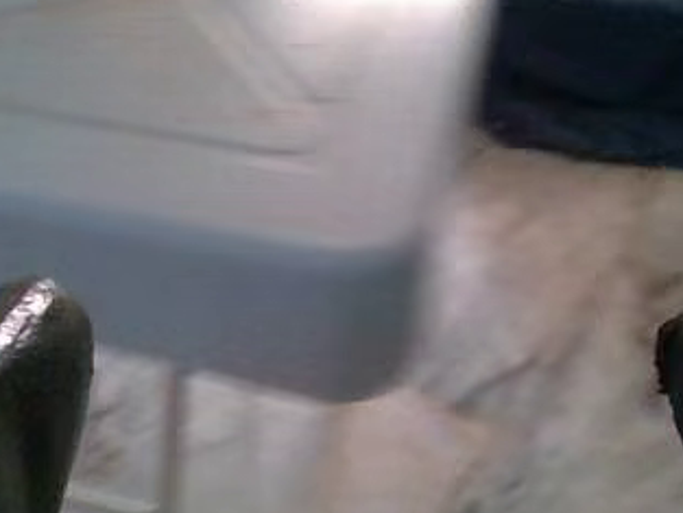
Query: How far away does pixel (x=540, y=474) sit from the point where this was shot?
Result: 102.5cm
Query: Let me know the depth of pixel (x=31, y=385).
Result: 8.1cm
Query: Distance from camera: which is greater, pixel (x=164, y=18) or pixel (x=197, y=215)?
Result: Pixel (x=164, y=18)
